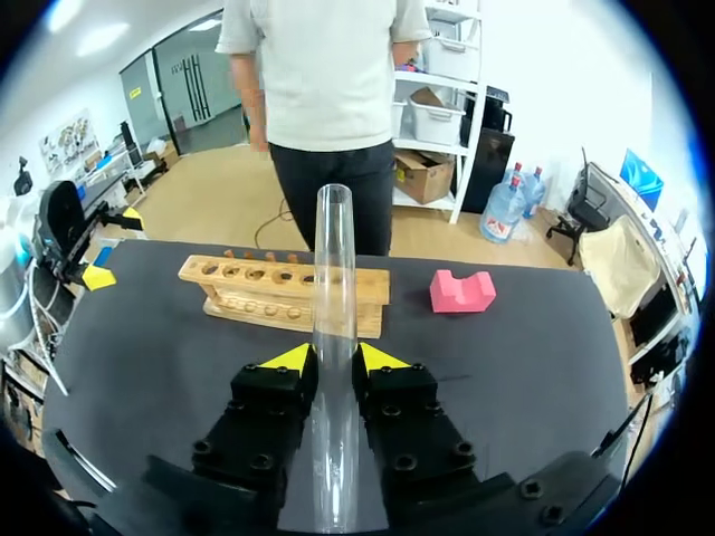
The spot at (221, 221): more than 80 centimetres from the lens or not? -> yes
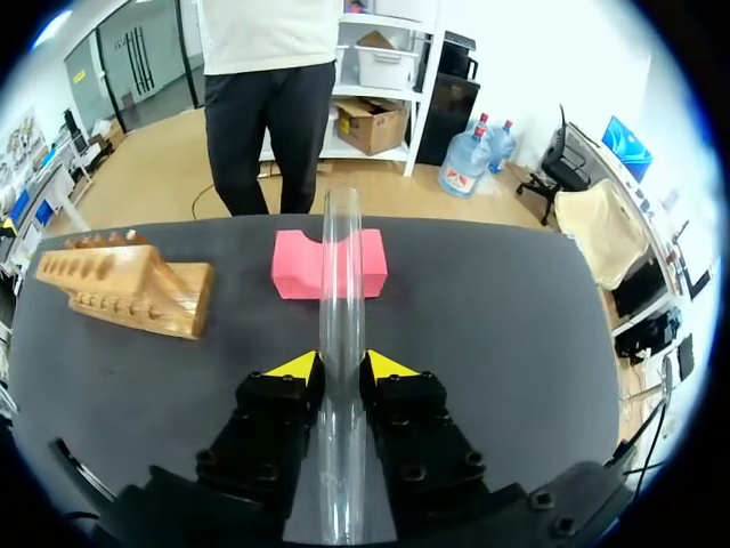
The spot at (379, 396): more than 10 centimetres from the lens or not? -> no
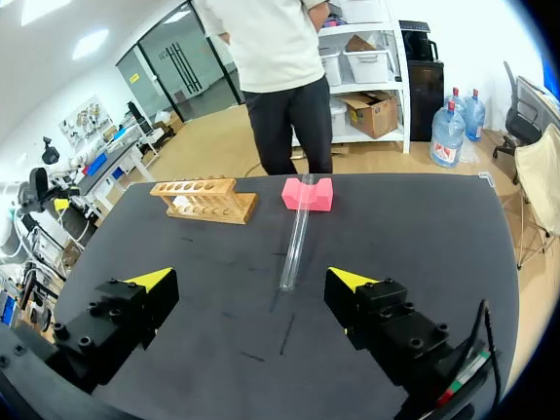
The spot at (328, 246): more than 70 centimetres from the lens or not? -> no
